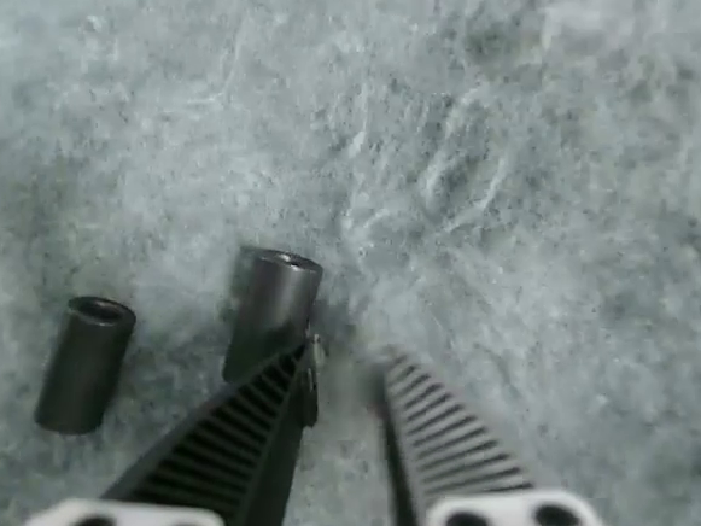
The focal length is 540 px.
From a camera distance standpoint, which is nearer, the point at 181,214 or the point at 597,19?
the point at 597,19

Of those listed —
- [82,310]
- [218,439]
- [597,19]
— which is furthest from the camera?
[82,310]

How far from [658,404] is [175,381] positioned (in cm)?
12.2

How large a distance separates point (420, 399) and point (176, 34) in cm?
11.1

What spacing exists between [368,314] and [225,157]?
56 mm

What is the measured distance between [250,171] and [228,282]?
30mm

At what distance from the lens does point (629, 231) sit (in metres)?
0.122

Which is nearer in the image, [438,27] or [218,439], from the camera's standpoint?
[218,439]

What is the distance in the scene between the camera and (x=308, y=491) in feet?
0.479

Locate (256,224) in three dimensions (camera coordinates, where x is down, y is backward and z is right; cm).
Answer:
(-1.0, -14.2, -2.5)

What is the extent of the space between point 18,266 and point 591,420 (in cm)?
16.1

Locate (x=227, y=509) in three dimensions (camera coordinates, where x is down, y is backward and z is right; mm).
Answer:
(36, -79, -18)

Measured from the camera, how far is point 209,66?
14.2cm

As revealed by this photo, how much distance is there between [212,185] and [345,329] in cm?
5.2

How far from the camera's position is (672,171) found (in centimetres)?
11.9

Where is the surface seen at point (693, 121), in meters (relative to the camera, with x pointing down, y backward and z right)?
(-0.030, -0.117, 0.074)

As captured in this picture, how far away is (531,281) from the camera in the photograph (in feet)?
0.420

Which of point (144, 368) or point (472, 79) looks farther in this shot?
point (144, 368)

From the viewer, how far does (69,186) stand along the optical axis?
15.4cm

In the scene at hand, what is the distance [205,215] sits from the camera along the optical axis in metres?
0.145

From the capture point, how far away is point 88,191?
153 millimetres

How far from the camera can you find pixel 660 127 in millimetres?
119

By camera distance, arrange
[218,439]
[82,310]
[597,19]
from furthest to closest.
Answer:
[82,310], [597,19], [218,439]
